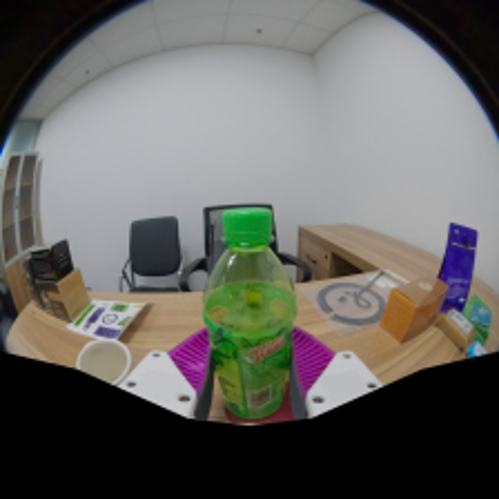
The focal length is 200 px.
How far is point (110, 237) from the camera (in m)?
1.338
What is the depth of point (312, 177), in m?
1.472
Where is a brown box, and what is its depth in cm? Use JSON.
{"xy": [411, 308], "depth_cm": 20.0}
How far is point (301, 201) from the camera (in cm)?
151.2
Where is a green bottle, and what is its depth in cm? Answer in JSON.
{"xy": [252, 330], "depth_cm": 9.0}
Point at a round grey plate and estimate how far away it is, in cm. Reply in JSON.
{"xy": [350, 297], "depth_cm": 37.0}
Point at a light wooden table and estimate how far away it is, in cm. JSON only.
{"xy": [168, 326], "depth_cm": 30.2}
